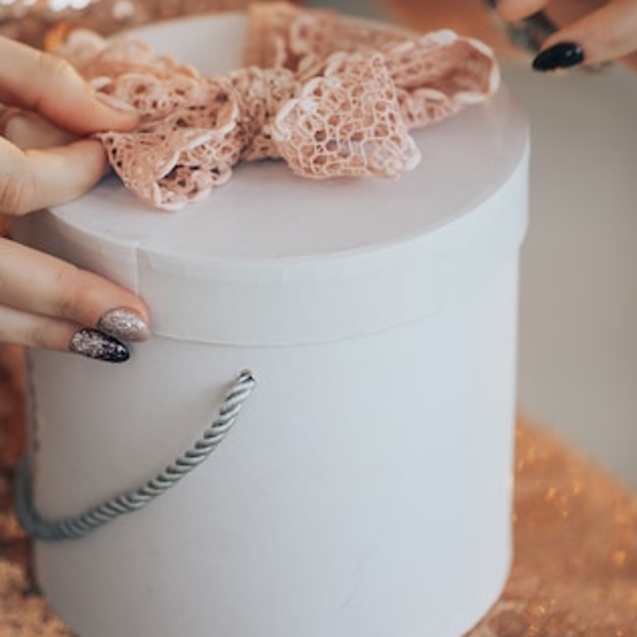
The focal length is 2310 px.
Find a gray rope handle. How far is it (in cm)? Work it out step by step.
Location: (138, 494)
Opposite edges: (27, 533), (255, 386)
Span in the image = √((255 - 27)² + (533 - 386)²) = 271 px
True span ≈ 7.8 cm
Distance from the camera = focal length × true span / span in the image = 2310 × 7.8 / 271 = 66.5 cm
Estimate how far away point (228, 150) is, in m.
0.67
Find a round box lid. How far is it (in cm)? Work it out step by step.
Location: (307, 228)
Opposite edges: (21, 236), (525, 208)
Span in the image = √((525 - 21)² + (236 - 208)²) = 505 px
True span ≈ 14.1 cm
Distance from the camera = focal length × true span / span in the image = 2310 × 14.1 / 505 = 64.5 cm
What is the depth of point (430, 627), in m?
0.70
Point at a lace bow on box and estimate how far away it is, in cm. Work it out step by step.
Location: (283, 99)
Opposite edges: (101, 136), (496, 79)
Span in the image = √((496 - 101)² + (136 - 79)²) = 399 px
True span ≈ 11.8 cm
Distance from the camera = focal length × true span / span in the image = 2310 × 11.8 / 399 = 68.3 cm
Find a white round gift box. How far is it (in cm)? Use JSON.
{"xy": [317, 414], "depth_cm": 64.7}
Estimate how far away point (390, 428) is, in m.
0.66
